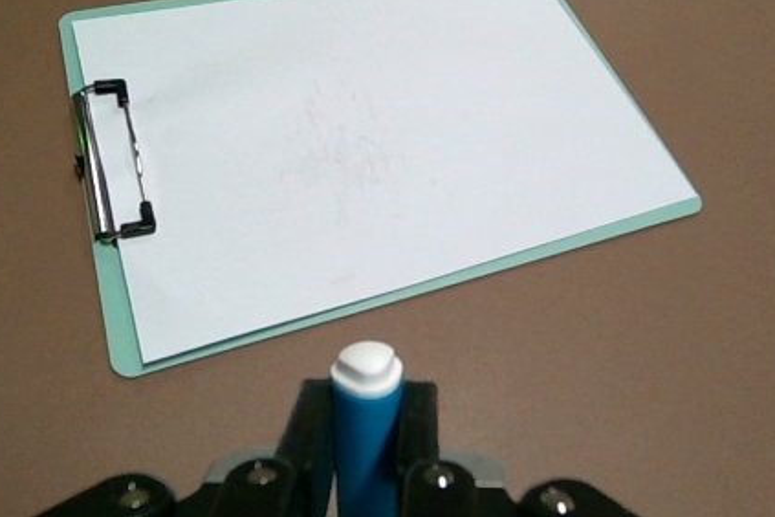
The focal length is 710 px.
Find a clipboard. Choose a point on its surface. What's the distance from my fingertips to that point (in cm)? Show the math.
Where the fingertips would meet: at (371, 428), depth ≈ 16.4 cm
Clipboard: at (317, 153), depth ≈ 37.0 cm
Ahead = object depth − fingertip depth = 37.0 − 16.4 = 20.6 cm
Right of the fingertips ≈ -4.2 cm
Down from the fingertips ≈ -6.9 cm
Straight-line distance = √(ahead² + right² + down²) = √(20.6² + (-4.2)² + (-6.9)²) = 22.1 cm
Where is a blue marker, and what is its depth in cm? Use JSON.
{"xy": [367, 369], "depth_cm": 14.1}
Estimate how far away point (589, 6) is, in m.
0.482
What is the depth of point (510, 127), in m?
0.402
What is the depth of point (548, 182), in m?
0.385
